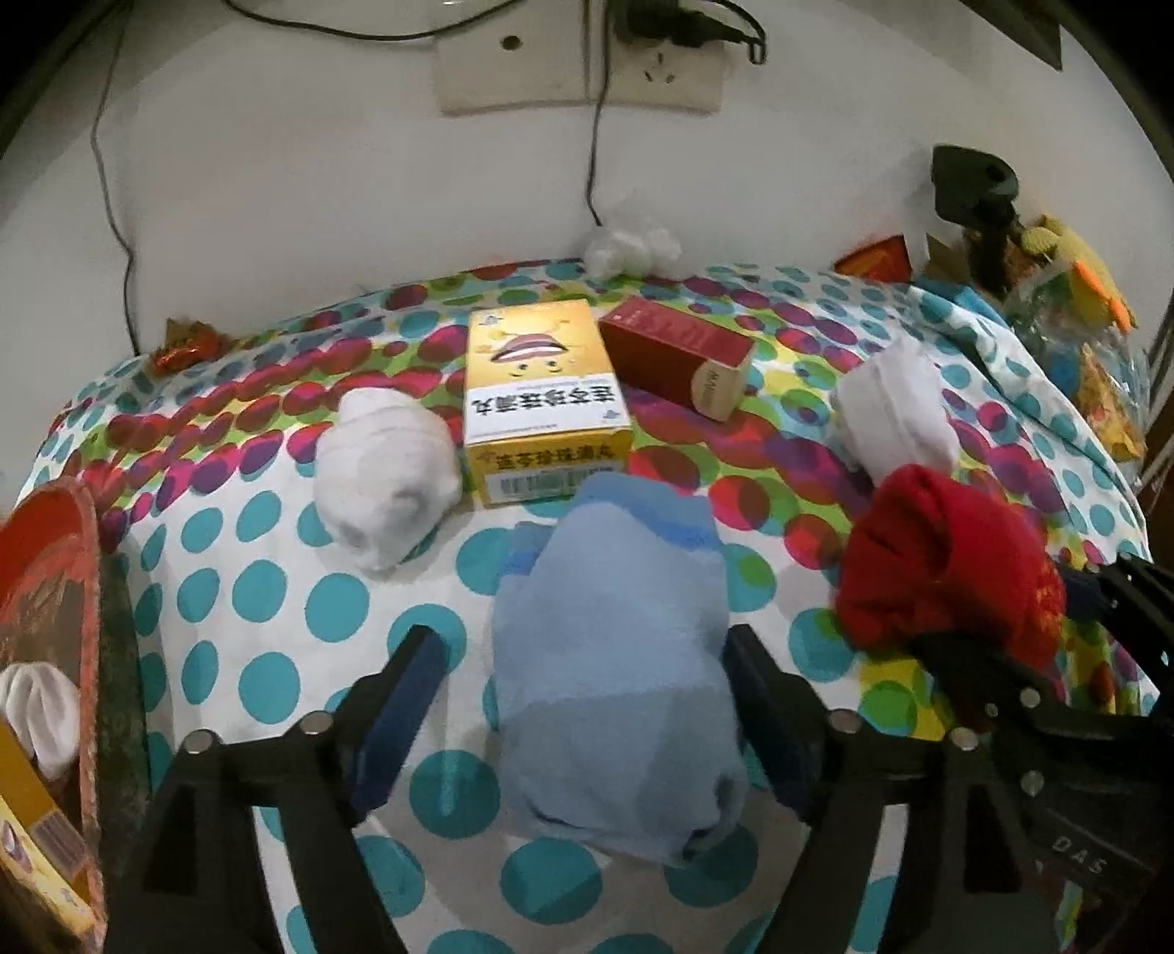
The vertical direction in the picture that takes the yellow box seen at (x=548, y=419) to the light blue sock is down.
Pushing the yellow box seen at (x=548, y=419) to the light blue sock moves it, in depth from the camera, closer
